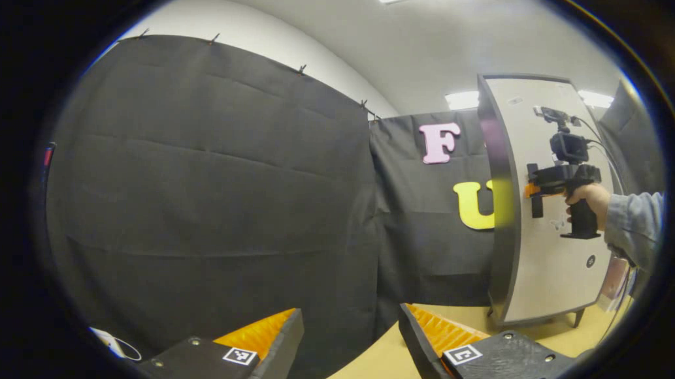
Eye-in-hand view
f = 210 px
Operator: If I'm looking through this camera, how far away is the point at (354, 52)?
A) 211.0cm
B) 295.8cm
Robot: A
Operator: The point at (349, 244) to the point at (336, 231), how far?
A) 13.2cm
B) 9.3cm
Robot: A
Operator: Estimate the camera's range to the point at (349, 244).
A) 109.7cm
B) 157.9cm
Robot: A
